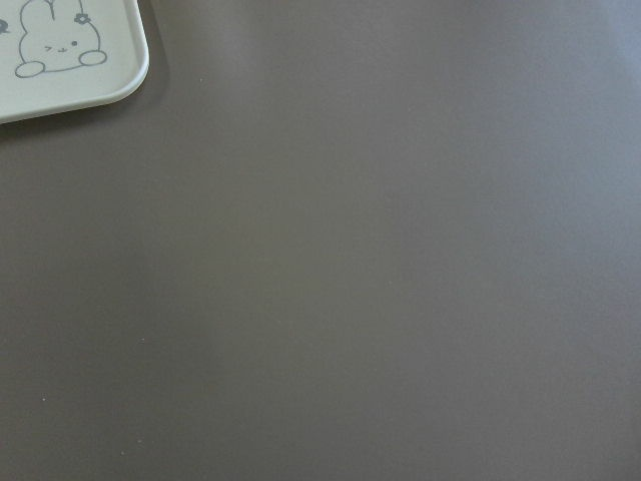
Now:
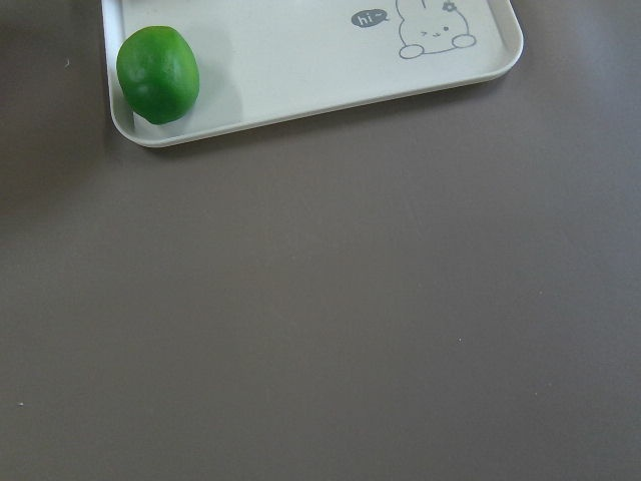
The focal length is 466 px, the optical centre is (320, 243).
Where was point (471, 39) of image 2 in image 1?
[101, 56]
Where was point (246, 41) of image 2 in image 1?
out of view
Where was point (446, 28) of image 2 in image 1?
[74, 43]
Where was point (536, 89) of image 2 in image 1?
[168, 112]
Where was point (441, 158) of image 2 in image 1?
[49, 192]
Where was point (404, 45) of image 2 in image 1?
[22, 62]
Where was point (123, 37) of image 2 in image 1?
out of view
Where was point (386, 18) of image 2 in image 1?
[5, 30]
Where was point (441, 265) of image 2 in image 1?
[34, 315]
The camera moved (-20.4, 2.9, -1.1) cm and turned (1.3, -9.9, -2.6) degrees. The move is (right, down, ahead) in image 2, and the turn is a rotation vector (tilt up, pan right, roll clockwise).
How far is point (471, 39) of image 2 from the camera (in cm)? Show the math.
Same point in image 1: (101, 56)
Lens distortion: small
Corrected for the turn = (101, 56) rotated by (-1.3, 9.9, 2.6) degrees = (202, 72)
Disparity in x = 202 - 471 = -269 px
Pixels from centre = 202 - 320 = -118 px
Depth = (focal length * move right - pixels from centre * move ahead) / disparity = (466 * (-20.4) - (-118) * (-1.1)) / (-269) = (-9506.4 - 129.8) / (-269) = -9636.2 / (-269) = 35.8 cm
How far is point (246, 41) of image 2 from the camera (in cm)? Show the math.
Same point in image 1: out of view, so can't triangulate
Depth by eye ~ 36.4 cm
